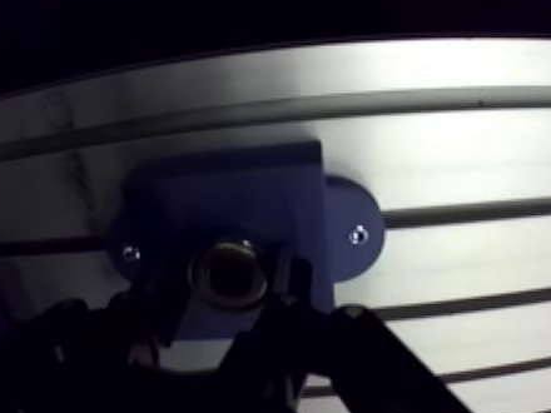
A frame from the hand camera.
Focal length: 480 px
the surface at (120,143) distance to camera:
19.0 cm.
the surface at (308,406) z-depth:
24.8 cm.
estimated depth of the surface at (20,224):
21.2 cm.
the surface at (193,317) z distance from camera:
19.4 cm.
